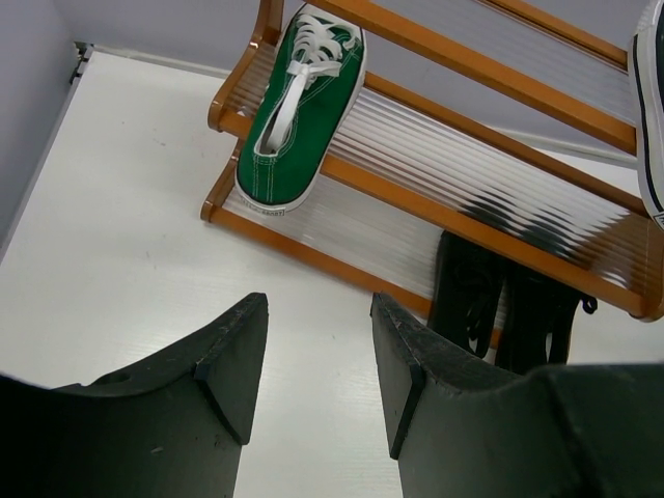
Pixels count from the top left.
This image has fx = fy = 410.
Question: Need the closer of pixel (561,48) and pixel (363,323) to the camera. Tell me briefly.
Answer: Pixel (561,48), it seems.

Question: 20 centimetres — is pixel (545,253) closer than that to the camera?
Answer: no

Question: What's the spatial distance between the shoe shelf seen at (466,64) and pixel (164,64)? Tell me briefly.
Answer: Around 48.5 centimetres.

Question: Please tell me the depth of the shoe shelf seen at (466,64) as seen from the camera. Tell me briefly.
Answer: Estimated at 29.0 centimetres.

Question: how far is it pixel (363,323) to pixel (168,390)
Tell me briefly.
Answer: Looks like 45.6 centimetres.

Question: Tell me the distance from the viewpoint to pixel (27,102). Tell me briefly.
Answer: About 51.2 centimetres from the camera.

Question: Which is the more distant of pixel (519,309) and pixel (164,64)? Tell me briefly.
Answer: Pixel (164,64).

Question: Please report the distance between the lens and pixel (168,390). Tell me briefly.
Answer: Maybe 6.4 centimetres.

